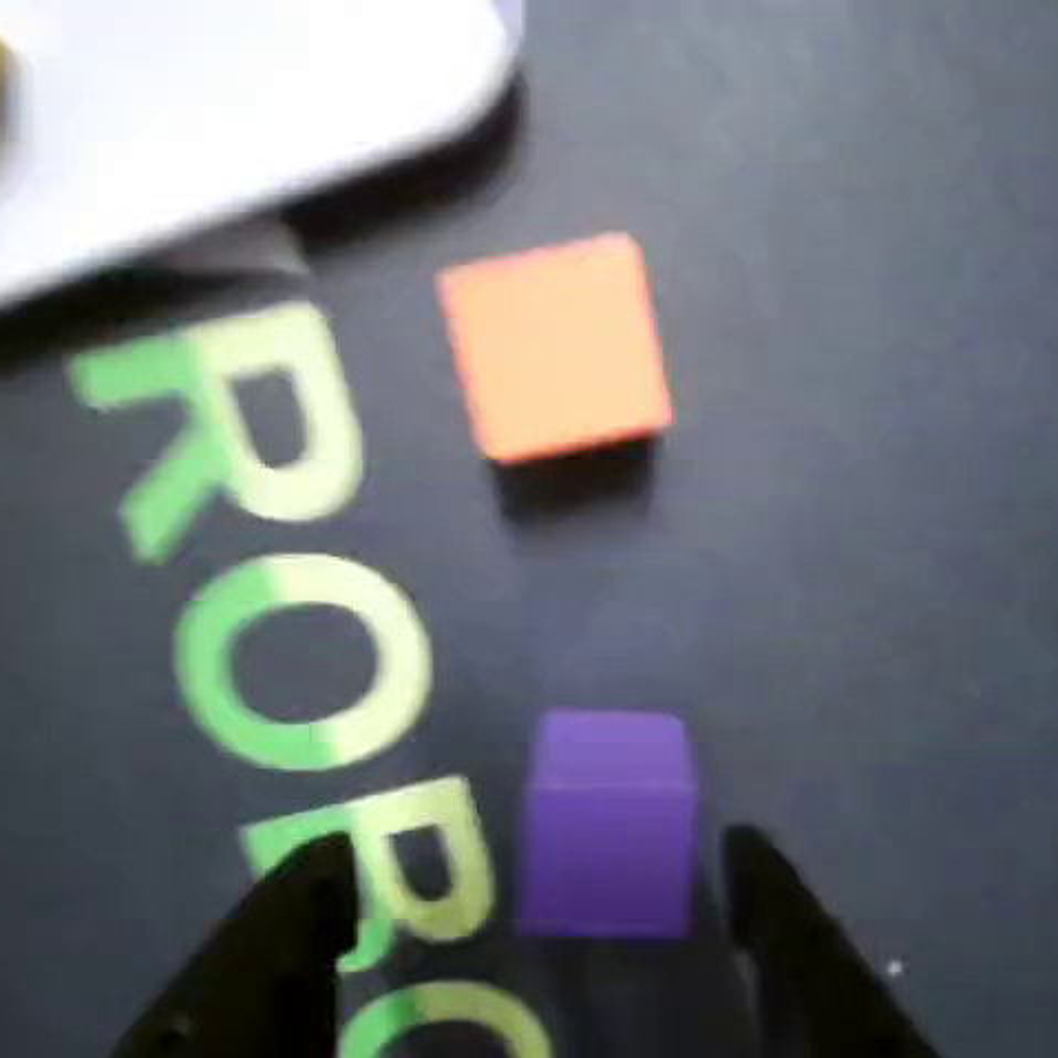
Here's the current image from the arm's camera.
1. Cropping in from just one edge, from which edge, top or bottom, would the orange block at <555, 341> survive longer than the purple block at <610, 805>?
(a) bottom (b) top
a
2. If pixels are streamed from the bottom row upward, does the purple block at <610, 805> arrive after the orange block at <555, 341>?
(a) yes (b) no
b
